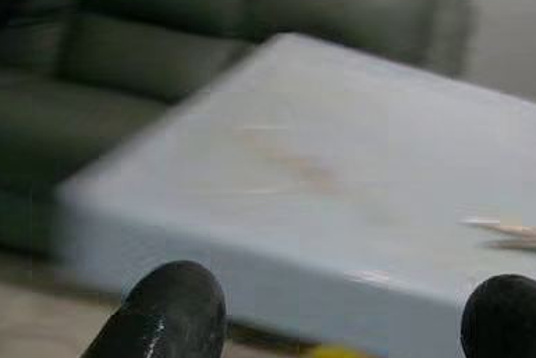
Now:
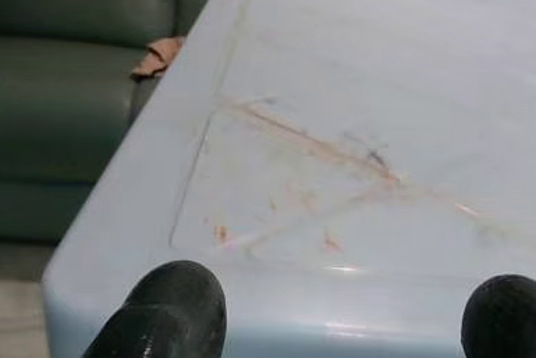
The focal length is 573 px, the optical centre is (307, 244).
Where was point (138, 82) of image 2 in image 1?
hidden
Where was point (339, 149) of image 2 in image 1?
[281, 170]
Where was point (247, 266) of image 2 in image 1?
[178, 215]
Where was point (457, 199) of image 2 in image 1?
[353, 212]
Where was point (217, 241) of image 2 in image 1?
[165, 200]
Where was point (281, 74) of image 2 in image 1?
[265, 121]
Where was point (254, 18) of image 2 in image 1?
[264, 83]
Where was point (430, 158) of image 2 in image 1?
[350, 186]
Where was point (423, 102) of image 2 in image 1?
[370, 155]
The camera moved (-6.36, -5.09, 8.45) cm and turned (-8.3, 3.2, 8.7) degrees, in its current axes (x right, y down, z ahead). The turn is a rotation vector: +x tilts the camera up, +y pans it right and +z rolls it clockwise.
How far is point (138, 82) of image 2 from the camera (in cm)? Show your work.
Same point in image 1: hidden, so can't triangulate
Estimated depth ≈ 111.4 cm
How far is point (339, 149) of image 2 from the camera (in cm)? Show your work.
Same point in image 1: (281, 170)
Lens distortion: small
Corrected for the turn = (281, 170) rotated by (8.3, -3.2, -8.7) degrees = (230, 91)
Disparity in x = 230 - 339 = -109 px
Pixels from centre = 230 - 307 = -77 px
Depth = (focal length × move right - pixels from centre × move ahead) / disparity = (573 × (-6.36) - (-77) × 8.45) / (-109) = (-3644.28 - (-650.65)) / (-109) = -2993.63 / (-109) = 27.5 cm
